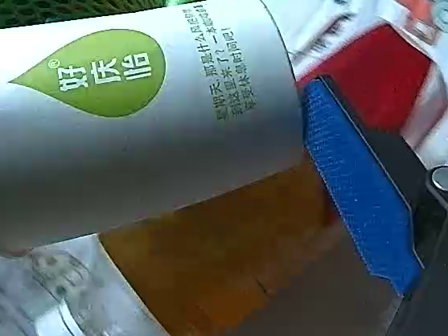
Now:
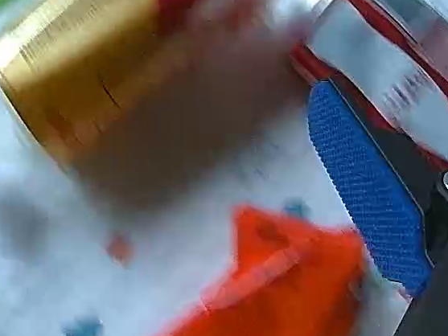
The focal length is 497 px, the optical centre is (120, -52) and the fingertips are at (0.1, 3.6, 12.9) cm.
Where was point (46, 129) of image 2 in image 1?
[182, 325]
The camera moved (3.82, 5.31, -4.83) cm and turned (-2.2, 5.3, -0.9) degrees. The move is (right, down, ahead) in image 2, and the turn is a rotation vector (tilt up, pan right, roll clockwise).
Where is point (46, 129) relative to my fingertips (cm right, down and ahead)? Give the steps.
Same point in image 1: (182, 325)
Lens distortion: too large to triangulate
Depth by eye ≈ 18.2 cm
Right of the camera ≈ -2.9 cm
Down from the camera ≈ 7.0 cm
From the fingertips = (right, down, depth) - fingertips = (-2.9, 7.0, 18.2) - (0.1, 3.6, 12.9) = (-3.0, 3.4, 5.3) cm
If I closed now, would that point be between the fingertips? no
